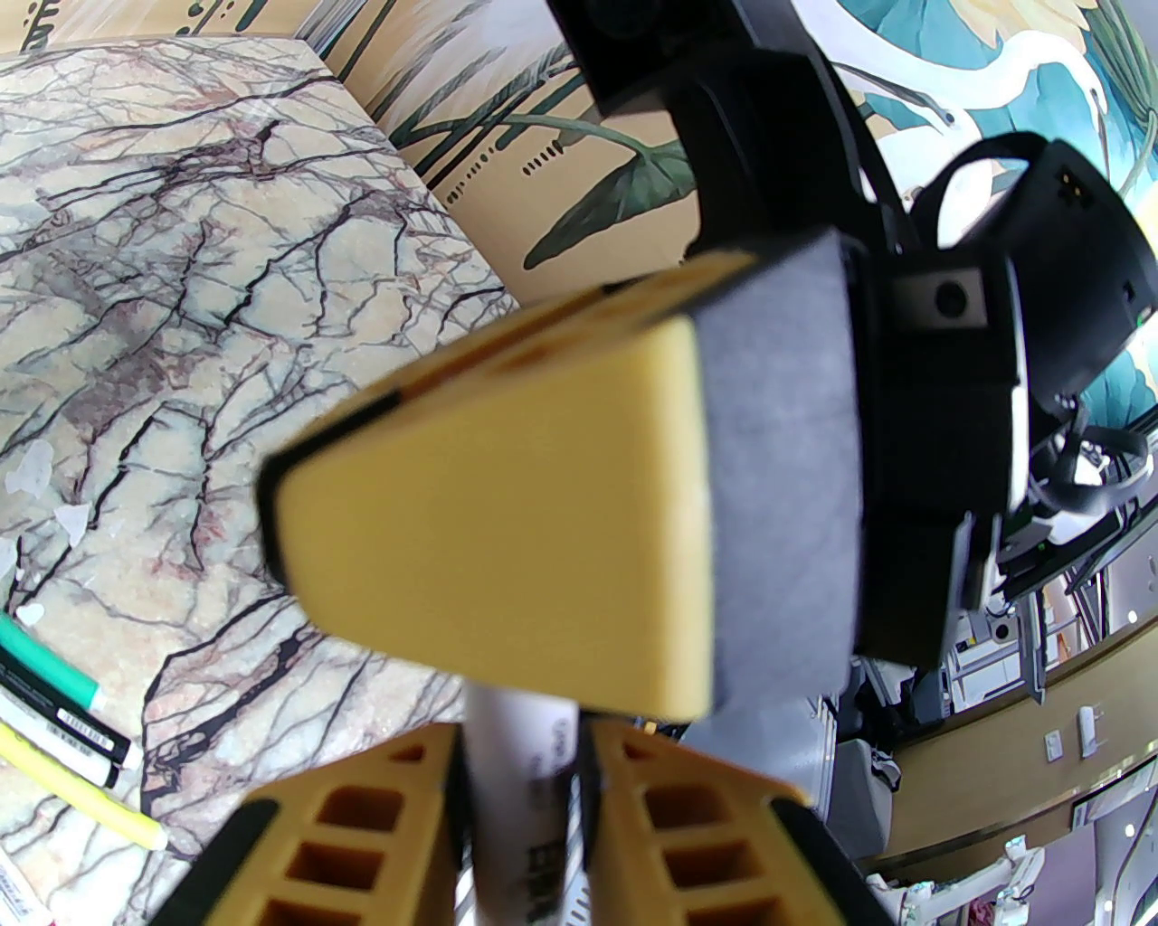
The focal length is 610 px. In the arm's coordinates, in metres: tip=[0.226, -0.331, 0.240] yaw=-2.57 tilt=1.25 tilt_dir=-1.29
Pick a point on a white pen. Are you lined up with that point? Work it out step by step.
White pen: at (524, 796)
Where the gripper would land if lowered vertically: (496, 722)
Error right in the image ≈ -0.006 m, after correcting for the viewing angle (in raw pixels, the point is right of the landing spot)
Error up in the image ≈ -0.014 m
Image right, in the arm's axes = (cos(yaw), sin(yaw)) = (cos(-2.57), sin(-2.57)) = (-0.841, -0.541)
Image up, in the arm's axes = (-sin(yaw), cos(yaw)) = (0.541, -0.841)
Move = error right × image right + error up × image up = -0.006 × (-0.841, -0.541) + (-0.014) × (0.541, -0.841) = (-0.003, 0.015) m
New position = tip + move = (0.226, -0.331) + (-0.003, 0.015) = (0.223, -0.316) m
Length of the move = √((-0.003)² + 0.015²) = 0.015 m
Lined up (within 0.02 m)? 0.015 < 0.02, so yes
